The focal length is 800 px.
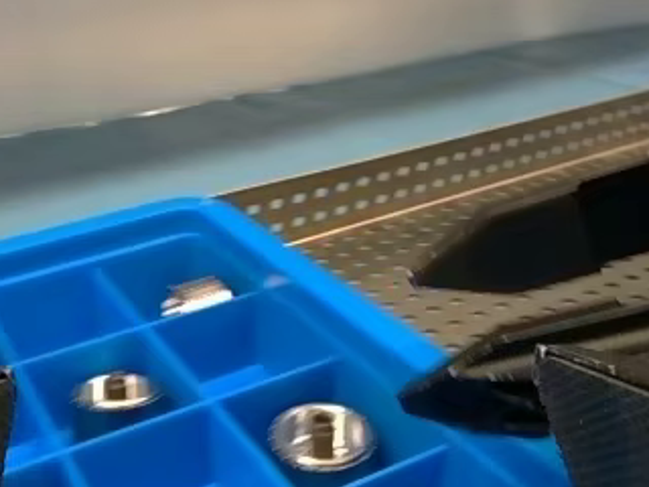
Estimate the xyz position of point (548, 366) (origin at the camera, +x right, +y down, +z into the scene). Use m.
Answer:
(0.029, 0.016, 0.109)

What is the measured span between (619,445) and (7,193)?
473 mm

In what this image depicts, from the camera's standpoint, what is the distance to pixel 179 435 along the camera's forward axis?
0.255 meters

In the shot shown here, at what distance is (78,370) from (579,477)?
0.221 m

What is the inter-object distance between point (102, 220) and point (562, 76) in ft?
1.754

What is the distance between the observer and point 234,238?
0.337 m

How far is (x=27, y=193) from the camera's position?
1.636 feet

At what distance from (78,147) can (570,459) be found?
0.524m

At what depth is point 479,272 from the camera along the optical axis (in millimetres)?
261

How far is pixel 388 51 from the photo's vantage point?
76.4 cm

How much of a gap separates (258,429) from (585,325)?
13.4 centimetres

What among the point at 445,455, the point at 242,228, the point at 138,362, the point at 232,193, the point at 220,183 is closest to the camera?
the point at 445,455

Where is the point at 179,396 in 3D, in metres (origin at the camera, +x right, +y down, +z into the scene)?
(-0.051, 0.054, 0.276)

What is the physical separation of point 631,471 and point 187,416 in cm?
18.7

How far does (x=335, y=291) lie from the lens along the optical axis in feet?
0.967

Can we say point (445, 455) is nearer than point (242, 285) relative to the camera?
Yes

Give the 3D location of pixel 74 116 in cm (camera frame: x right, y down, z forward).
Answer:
(-19.8, -10.1, 61.5)

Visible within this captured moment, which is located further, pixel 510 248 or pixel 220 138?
pixel 220 138

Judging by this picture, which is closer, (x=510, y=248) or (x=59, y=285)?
(x=510, y=248)

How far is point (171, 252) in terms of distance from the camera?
0.354 meters

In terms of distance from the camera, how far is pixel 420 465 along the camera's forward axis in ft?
0.788

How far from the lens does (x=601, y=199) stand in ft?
0.747

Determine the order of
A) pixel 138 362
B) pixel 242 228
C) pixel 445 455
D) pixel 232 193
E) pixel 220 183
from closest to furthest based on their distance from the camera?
1. pixel 445 455
2. pixel 138 362
3. pixel 242 228
4. pixel 232 193
5. pixel 220 183
